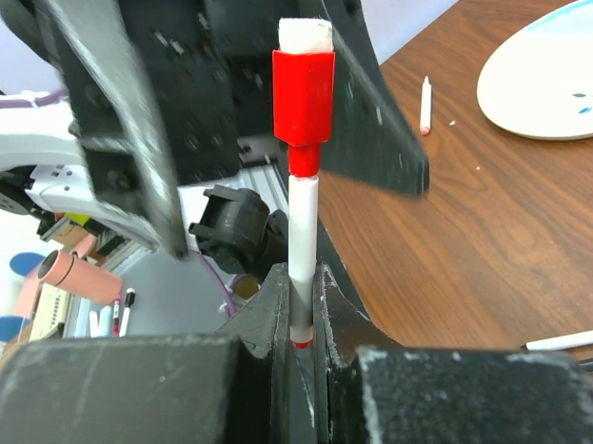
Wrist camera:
the depth at the spot at (21, 273) (cm)? Answer in a sentence.
I'd estimate 237.5 centimeters.
Any idea how far the spot at (114, 238) is from the spot at (542, 131) (cm)? Answer in a sentence.
It comes to 99.5 centimeters.
Estimate depth: the spot at (519, 80). (in cm) Tell me briefly.
43.9 centimeters, roughly.
Determine whether the spot at (440, 38) is positioned at a distance of less than 100 centimeters from the camera.
yes
